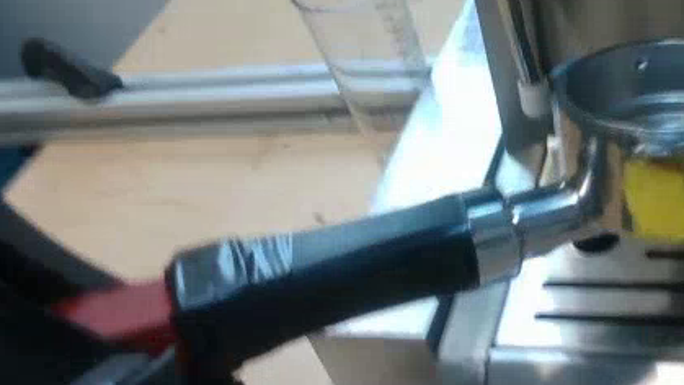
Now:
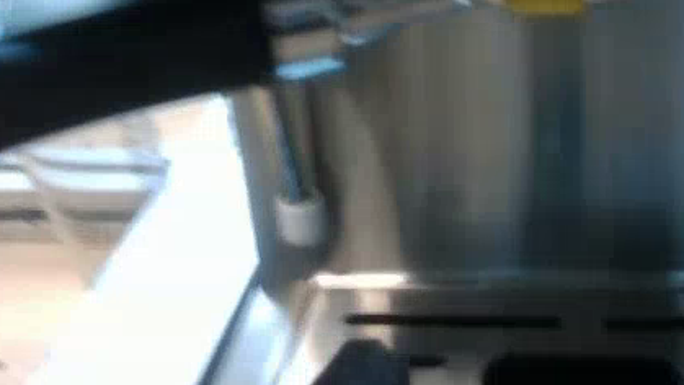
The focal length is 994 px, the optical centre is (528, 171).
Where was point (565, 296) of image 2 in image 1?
out of view
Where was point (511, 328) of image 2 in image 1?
out of view
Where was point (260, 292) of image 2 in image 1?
[506, 154]
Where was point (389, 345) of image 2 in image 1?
hidden
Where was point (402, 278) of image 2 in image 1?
hidden
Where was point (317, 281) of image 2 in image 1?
[547, 146]
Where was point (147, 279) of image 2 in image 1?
[427, 150]
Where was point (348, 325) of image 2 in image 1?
hidden
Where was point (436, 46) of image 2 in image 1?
out of view
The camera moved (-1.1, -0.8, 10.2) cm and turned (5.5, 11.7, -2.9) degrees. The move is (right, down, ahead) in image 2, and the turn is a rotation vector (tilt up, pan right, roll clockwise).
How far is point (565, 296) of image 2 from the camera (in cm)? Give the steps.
Same point in image 1: out of view, so can't triangulate
Depth ≈ 30.8 cm
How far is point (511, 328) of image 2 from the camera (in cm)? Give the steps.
Same point in image 1: out of view, so can't triangulate
Depth ≈ 29.8 cm
